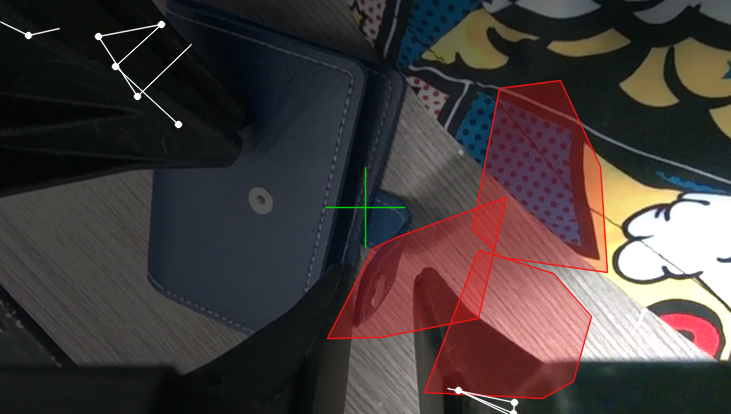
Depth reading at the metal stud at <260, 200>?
Around 17.8 centimeters.
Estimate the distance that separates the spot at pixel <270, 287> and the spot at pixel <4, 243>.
Around 15.9 centimeters.
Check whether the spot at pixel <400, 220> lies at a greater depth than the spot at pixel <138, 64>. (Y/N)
Y.
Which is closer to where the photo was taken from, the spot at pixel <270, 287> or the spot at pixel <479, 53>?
The spot at pixel <479, 53>.
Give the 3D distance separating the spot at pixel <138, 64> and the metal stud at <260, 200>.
Around 6.4 centimeters.
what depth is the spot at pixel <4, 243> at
Around 26.4 centimeters.
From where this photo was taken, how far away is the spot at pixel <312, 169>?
Around 16.7 centimeters.
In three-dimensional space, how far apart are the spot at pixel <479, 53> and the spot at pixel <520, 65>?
Around 1.4 centimeters.
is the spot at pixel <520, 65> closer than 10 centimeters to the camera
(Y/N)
N.
